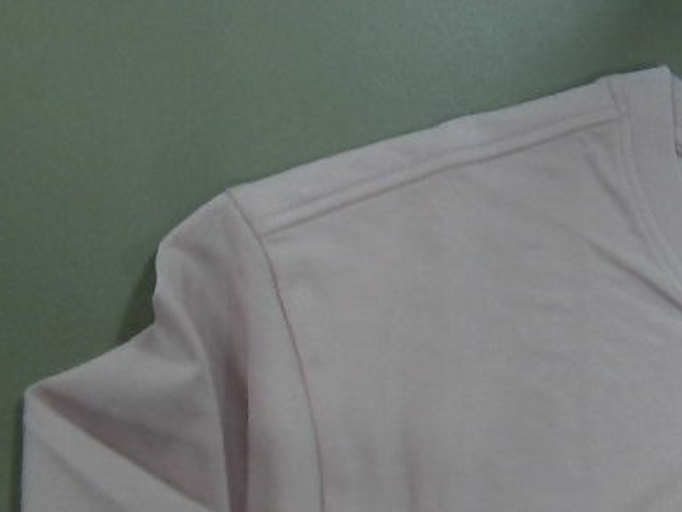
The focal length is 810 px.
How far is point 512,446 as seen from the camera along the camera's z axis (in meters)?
0.230

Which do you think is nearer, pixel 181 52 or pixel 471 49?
pixel 181 52

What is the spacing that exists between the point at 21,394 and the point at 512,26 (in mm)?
189

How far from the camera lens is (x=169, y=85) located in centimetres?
23.8

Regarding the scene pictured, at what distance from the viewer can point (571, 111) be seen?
265 mm

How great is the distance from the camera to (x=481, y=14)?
268 mm

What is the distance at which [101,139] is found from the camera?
0.229 meters

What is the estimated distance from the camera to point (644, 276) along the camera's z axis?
10.01 inches

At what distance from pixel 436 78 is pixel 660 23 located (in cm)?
8.9

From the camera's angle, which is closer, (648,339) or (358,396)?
(358,396)

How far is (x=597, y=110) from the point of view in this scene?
0.876 feet

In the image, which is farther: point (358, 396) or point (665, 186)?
point (665, 186)

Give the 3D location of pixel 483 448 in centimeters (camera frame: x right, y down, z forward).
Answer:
(4.0, 5.5, 22.8)

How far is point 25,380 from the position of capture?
0.207 m

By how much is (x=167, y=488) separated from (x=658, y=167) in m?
0.183

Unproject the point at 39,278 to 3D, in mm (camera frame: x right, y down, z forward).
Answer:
(-80, 6, 215)

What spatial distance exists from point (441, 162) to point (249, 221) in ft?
0.208

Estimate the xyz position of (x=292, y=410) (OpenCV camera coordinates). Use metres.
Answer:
(-0.013, 0.042, 0.220)

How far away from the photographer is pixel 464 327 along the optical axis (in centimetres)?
23.7

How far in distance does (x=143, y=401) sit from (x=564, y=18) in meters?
0.186

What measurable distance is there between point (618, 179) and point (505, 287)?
5.6 centimetres
